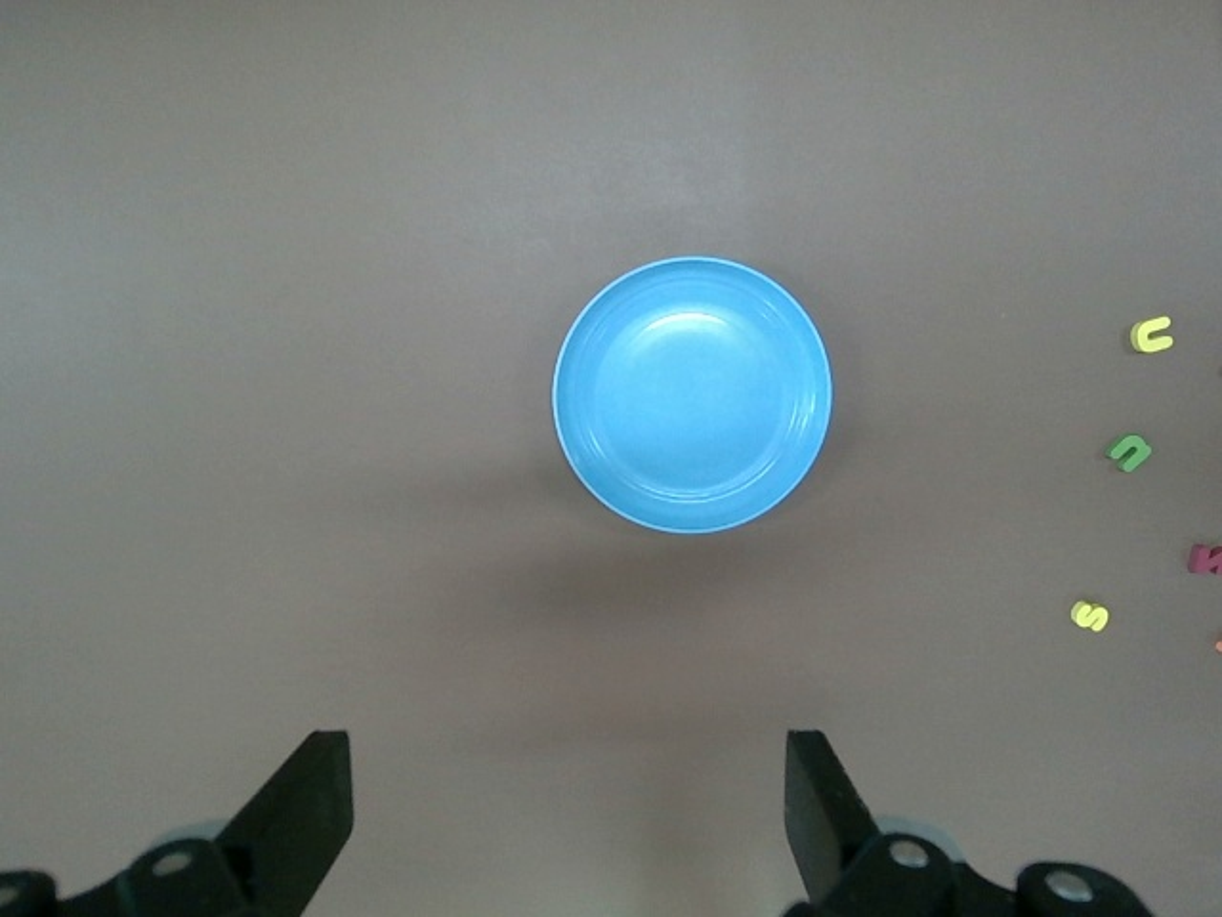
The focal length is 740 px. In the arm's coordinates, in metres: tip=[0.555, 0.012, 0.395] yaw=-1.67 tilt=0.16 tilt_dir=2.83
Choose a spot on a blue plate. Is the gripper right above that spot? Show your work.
Blue plate: at (694, 373)
Spot straight below the gripper: (620, 424)
Offset right in the picture ≈ 0.054 m
Offset up in the picture ≈ 0.037 m
Picture right, in the arm's axes = (cos(yaw), sin(yaw)) = (cos(-1.67), sin(-1.67)) = (-0.099, -0.995)
Picture up, in the arm's axes = (-sin(yaw), cos(yaw)) = (0.995, -0.099)
Move = offset right · picture right + offset up · picture up = 0.054 · (-0.099, -0.995) + 0.037 · (0.995, -0.099) = (0.031, -0.057) m
New position = tip + move = (0.555, 0.012) + (0.031, -0.057) = (0.586, -0.045) m
Distance to move = √(0.031² + (-0.057)²) = 0.065 m
Lined up (within 0.02 m)? 0.065 ≥ 0.02, so no
